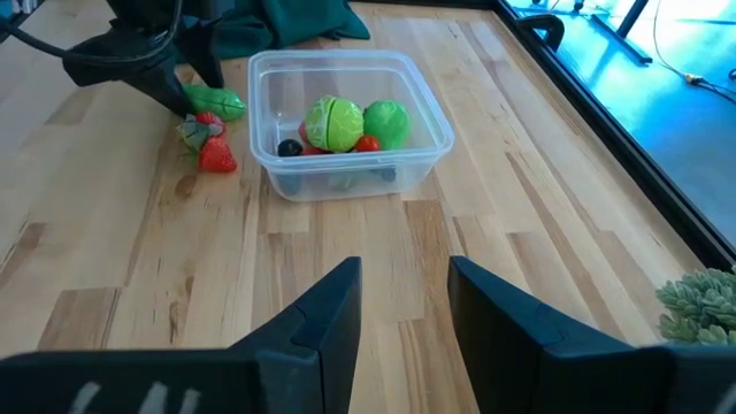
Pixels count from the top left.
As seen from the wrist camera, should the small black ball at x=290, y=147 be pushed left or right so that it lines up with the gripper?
right
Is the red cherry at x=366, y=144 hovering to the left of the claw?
yes
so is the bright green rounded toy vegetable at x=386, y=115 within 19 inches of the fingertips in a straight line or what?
yes
